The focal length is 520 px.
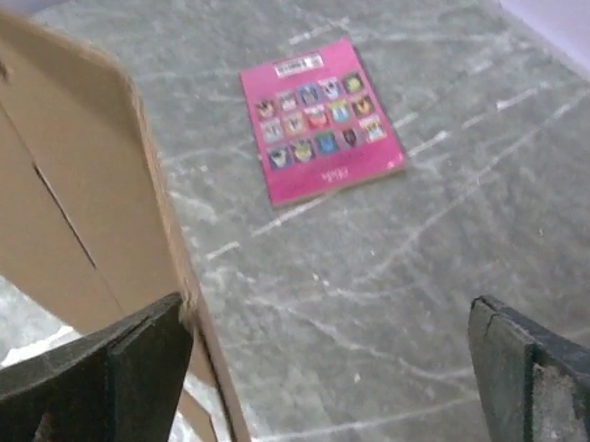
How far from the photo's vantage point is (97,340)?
0.343ft

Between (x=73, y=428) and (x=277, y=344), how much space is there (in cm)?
32.8

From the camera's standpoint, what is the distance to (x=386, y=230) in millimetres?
442

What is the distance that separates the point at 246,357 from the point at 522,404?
0.338 meters

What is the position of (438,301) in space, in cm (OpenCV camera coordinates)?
(11.4, 6.4, 39.6)

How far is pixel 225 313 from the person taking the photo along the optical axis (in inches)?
16.73

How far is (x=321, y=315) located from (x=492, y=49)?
35.9cm

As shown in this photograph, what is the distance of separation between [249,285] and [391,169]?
0.167 metres

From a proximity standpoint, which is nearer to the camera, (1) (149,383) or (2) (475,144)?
(1) (149,383)

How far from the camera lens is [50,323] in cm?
45.3

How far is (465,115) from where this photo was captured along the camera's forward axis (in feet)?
1.646

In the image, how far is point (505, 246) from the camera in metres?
0.412

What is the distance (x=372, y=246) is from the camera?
1.431 ft

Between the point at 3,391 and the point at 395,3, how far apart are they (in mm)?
642

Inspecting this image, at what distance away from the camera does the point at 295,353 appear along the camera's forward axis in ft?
1.290

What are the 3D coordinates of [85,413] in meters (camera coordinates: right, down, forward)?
(-0.033, 0.031, 0.084)

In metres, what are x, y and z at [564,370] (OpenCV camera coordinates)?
(0.044, 0.025, 0.079)

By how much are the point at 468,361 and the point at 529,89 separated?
47.1cm

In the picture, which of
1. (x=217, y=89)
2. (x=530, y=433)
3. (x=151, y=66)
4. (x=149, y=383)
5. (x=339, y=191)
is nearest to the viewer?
(x=530, y=433)

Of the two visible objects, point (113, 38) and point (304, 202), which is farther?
point (113, 38)

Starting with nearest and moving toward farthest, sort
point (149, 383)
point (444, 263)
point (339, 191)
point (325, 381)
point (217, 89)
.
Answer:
point (149, 383)
point (325, 381)
point (444, 263)
point (339, 191)
point (217, 89)

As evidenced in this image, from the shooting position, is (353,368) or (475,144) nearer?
(353,368)

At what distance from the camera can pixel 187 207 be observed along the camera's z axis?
1.636 feet
